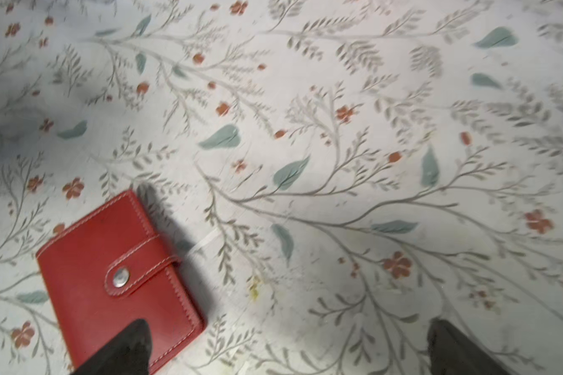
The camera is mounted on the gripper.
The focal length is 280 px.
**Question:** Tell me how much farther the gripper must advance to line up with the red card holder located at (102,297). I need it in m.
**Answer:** Around 0.062 m.

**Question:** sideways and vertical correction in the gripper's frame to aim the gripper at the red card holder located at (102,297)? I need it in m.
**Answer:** Left 0.112 m, down 0.052 m.

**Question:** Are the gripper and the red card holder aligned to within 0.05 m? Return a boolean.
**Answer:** False

